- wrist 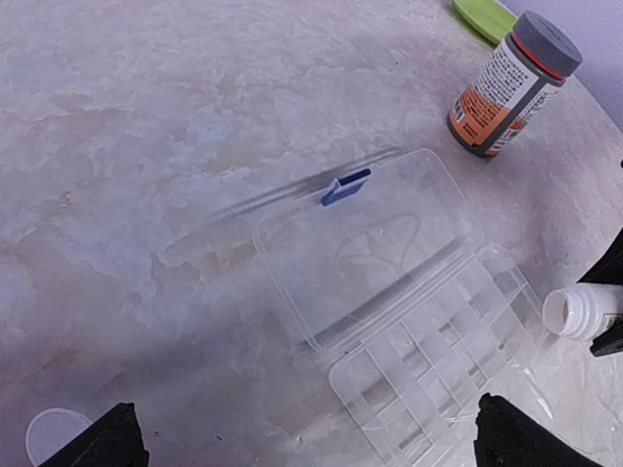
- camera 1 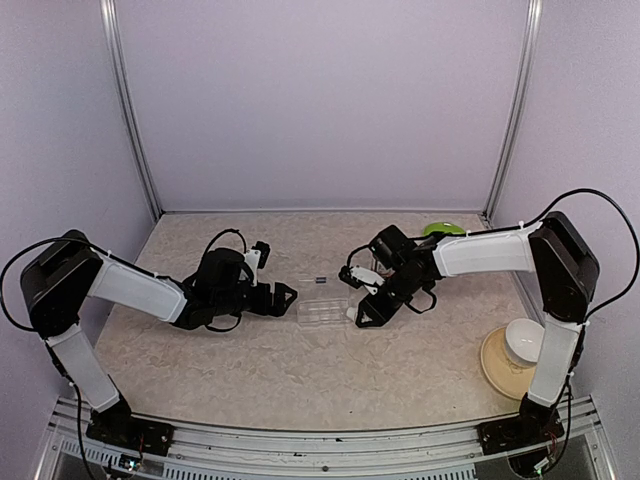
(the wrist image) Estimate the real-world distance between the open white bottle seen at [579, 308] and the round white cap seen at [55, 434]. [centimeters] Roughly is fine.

25 centimeters

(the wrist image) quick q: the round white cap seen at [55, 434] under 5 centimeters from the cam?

no

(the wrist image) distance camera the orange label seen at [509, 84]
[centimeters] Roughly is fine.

23 centimeters

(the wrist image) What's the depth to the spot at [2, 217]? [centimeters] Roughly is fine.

15 centimeters

